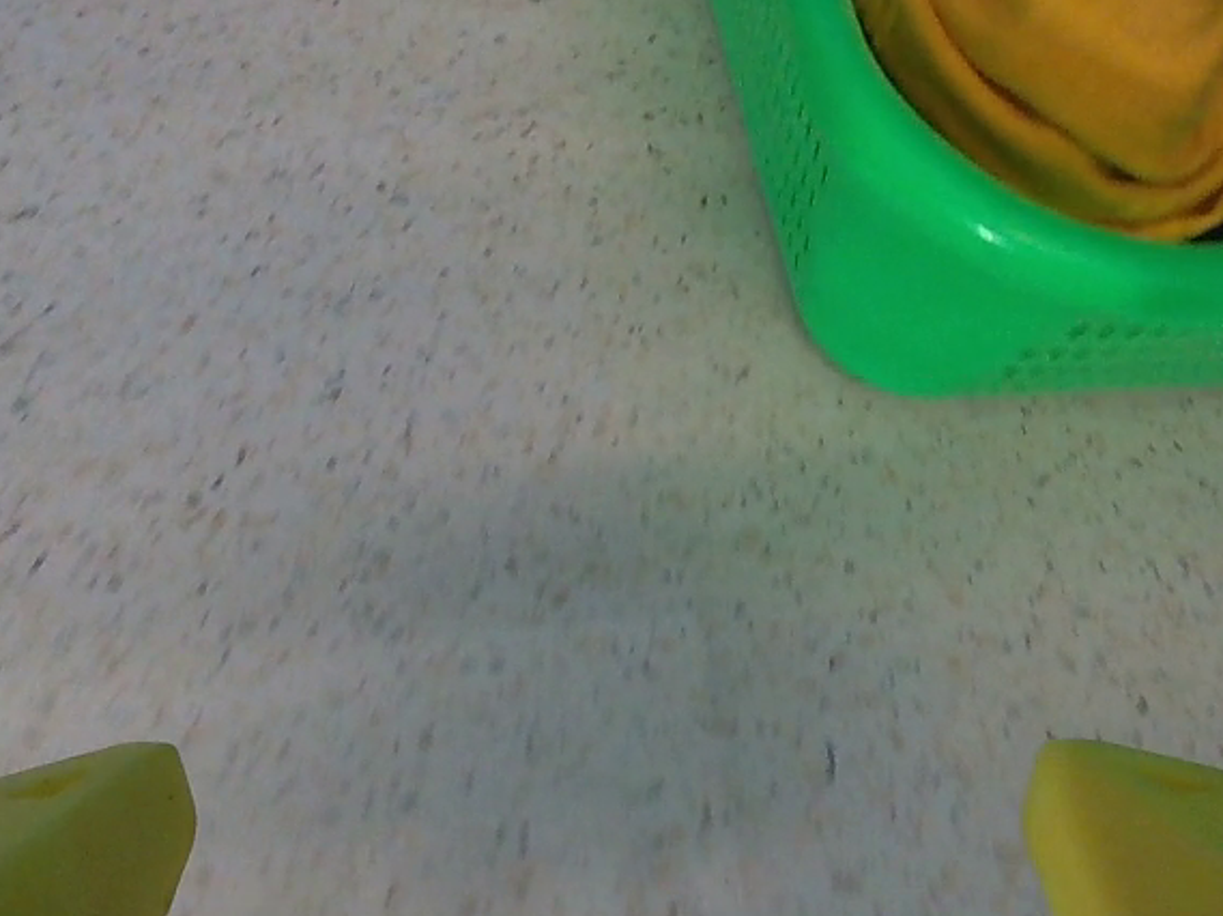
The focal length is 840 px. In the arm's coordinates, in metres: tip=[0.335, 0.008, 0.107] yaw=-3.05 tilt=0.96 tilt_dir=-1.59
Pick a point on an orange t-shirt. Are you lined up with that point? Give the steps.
Orange t-shirt: pixel (1062, 59)
Going straight down, the gripper lands at: (535, 853)
Offset right in the image ≈ 0.102 m
Offset up in the image ≈ 0.147 m
Image right, in the arm's axes = (cos(yaw), sin(yaw)) = (cos(-3.05), sin(-3.05)) = (-0.996, -0.091)
Image up, in the arm's axes = (-sin(yaw), cos(yaw)) = (0.091, -0.996)
Move = offset right × image right + offset up × image up = 0.102 × (-0.996, -0.091) + 0.147 × (0.091, -0.996) = (-0.088, -0.156) m
New position = tip + move = (0.335, 0.008) + (-0.088, -0.156) = (0.247, -0.148) m
Length of the move = √((-0.088)² + (-0.156)²) = 0.179 m
Lined up (within 0.02 m)? 0.179 ≥ 0.02, so no
